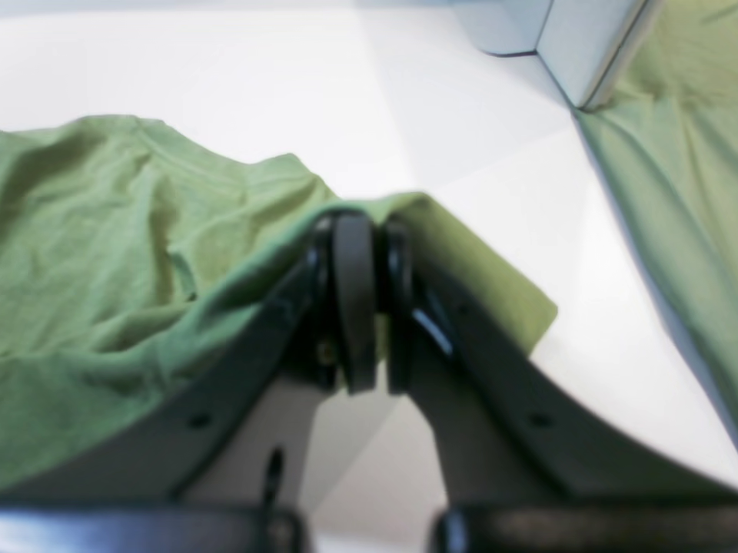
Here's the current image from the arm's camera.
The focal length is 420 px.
Query: depth from camera for the surface at (x=169, y=130)
Measure in centimeters. Answer in JSON.
Result: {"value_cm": 30.7}
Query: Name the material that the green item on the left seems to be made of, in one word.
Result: fabric
Query: From where this photo was taken, how far away is the surface at (x=414, y=144)? Measure in centimeters. Answer in JSON.
Result: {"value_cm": 35.1}
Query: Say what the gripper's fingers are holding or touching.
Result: the green cloth
Query: Which is the far one, the surface at (x=161, y=152) or the spot at (x=74, y=253)? Answer in JSON.
Result: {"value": "surface at (x=161, y=152)"}
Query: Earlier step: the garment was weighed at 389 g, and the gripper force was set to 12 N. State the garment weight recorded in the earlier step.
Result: 389 g
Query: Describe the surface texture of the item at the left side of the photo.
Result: It is soft and rumpled, with folds and creases.
